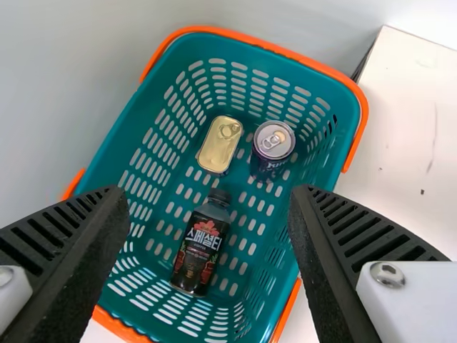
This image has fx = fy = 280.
**Question:** Is the coffee bottle at pixel <201, 246> small enough across to fit a 80 millimeters opening? True or false?
**Answer:** True

**Question:** Longest side of the coffee bottle at pixel <201, 246> — how long?
**Answer:** 160 millimeters

